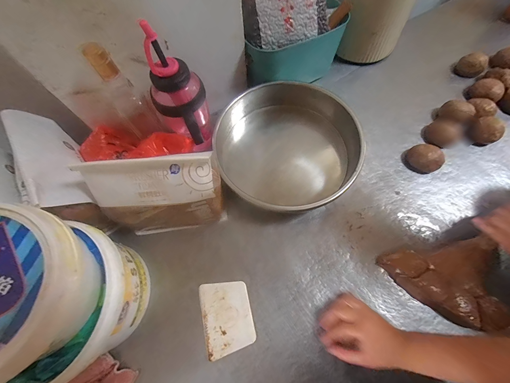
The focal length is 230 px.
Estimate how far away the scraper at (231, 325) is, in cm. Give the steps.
Edges: (209, 283), (222, 358)
True span ≈ 14.6 cm
Apparent span = √((222 - 209)² + (358 - 283)²) = 76 px
Depth = focal length · true span / apparent span = 230 · 14.6 / 76 = 44.2 cm
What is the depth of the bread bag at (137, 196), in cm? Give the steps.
Edges: (92, 196), (221, 185)
True span ≈ 24.3 cm
Apparent span = √((221 - 92)² + (196 - 185)²) = 129 px
Depth = focal length · true span / apparent span = 230 · 24.3 / 129 = 43.3 cm
